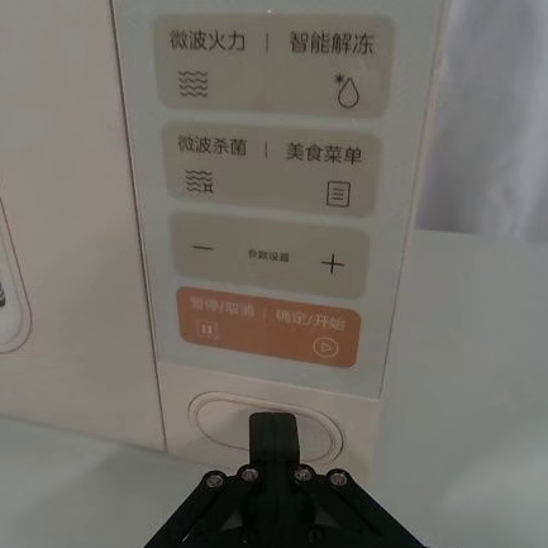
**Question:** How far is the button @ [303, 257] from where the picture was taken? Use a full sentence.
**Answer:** The z-distance from the camera to the button @ [303, 257] is 14.3 centimetres.

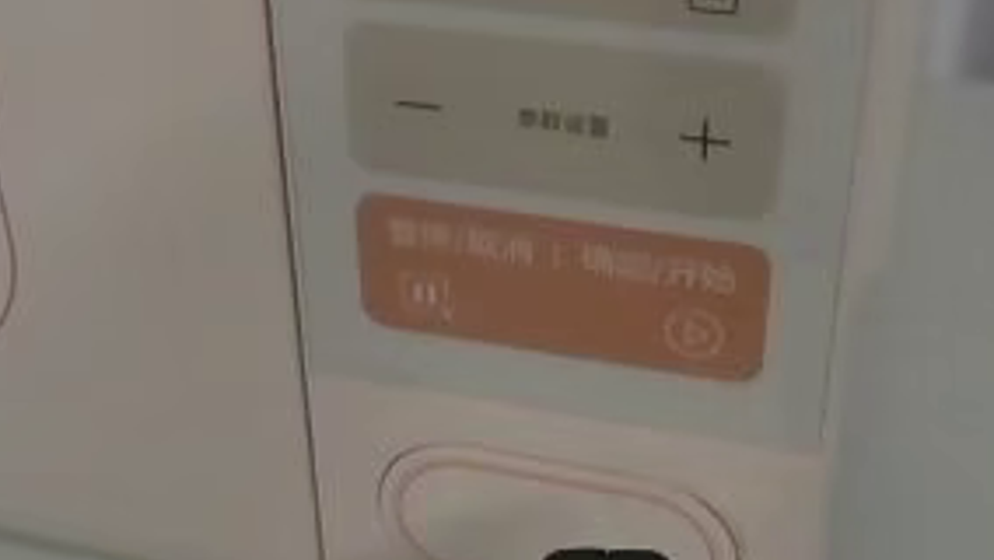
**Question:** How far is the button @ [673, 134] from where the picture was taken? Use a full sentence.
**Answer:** The z-distance from the camera to the button @ [673, 134] is 17.8 centimetres.

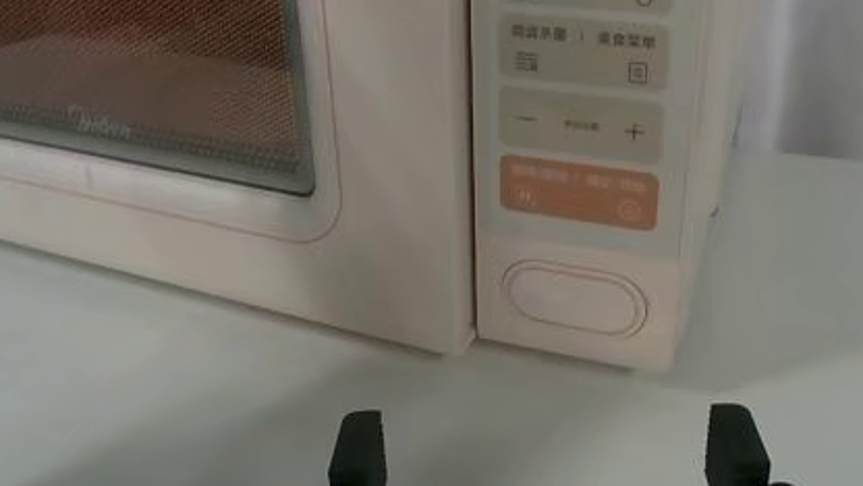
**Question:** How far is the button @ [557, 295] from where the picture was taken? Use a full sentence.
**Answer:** The z-distance from the camera to the button @ [557, 295] is 31.8 centimetres.

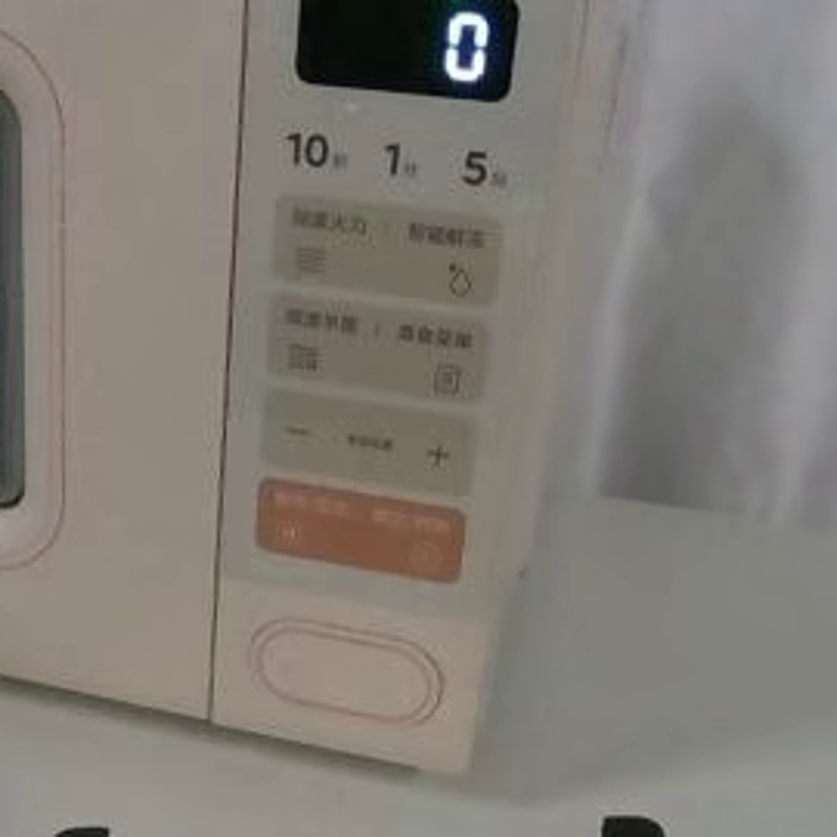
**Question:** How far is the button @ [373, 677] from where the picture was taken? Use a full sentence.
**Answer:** The z-distance from the camera to the button @ [373, 677] is 35.5 centimetres.

